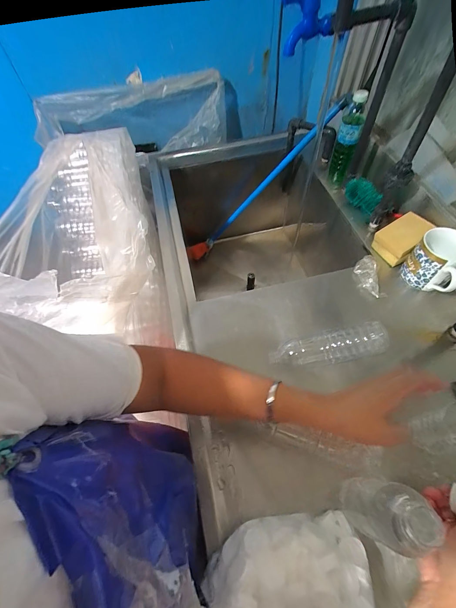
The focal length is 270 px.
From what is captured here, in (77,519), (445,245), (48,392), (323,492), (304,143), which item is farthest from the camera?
(304,143)

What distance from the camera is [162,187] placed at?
792 mm

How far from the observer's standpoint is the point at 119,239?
51.1 cm

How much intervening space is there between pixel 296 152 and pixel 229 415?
2.706ft

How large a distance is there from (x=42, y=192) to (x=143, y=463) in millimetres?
607

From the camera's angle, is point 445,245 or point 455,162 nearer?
point 445,245

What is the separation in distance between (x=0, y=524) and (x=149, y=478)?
0.415 feet

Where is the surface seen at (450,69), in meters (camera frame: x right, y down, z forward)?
(0.352, -0.370, 0.431)

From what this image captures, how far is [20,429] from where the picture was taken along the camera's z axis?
18.1cm

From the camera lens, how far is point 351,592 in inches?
12.13

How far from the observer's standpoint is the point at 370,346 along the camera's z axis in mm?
494

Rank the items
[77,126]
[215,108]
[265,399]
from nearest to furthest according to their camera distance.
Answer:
1. [265,399]
2. [215,108]
3. [77,126]

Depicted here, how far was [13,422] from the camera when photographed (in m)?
0.176

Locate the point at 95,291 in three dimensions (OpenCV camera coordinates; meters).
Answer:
(-0.204, -0.019, 0.418)

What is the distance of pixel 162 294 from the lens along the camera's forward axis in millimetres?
991

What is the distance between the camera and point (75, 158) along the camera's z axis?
0.724 meters

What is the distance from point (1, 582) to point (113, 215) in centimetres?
53.3

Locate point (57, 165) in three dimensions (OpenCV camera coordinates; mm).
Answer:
(-392, -319, 629)

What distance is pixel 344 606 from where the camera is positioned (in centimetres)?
30.7

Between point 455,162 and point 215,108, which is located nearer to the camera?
point 455,162

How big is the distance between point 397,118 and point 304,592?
106.3cm

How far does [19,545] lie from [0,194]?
57.30 inches

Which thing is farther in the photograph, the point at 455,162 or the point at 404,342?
the point at 455,162
